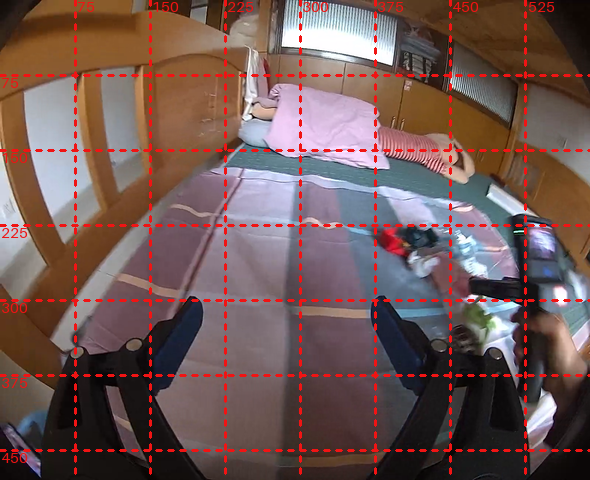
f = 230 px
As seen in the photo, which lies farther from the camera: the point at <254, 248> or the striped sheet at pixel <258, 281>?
the point at <254, 248>
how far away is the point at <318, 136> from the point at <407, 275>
about 602 mm
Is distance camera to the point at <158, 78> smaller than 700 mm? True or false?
true
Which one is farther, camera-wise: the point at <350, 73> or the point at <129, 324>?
the point at <350, 73>
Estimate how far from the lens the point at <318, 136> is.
about 763 mm
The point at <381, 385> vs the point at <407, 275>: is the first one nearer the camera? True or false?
true
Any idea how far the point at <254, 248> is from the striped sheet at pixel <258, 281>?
about 72 mm
